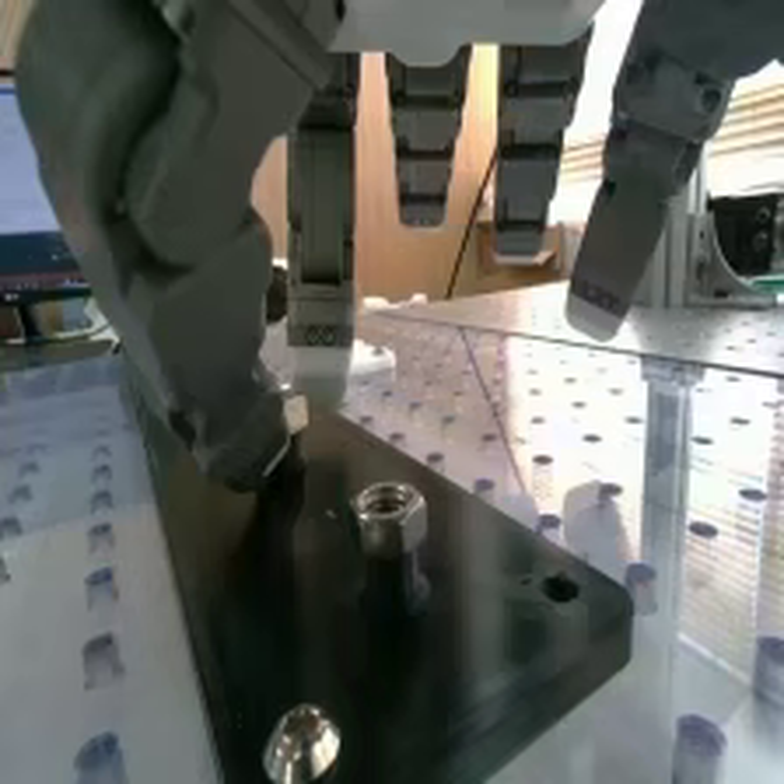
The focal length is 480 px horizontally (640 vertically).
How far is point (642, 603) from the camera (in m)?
0.093
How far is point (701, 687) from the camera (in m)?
0.075
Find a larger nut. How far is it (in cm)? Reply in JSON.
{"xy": [393, 519], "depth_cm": 8.2}
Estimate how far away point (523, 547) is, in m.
0.101
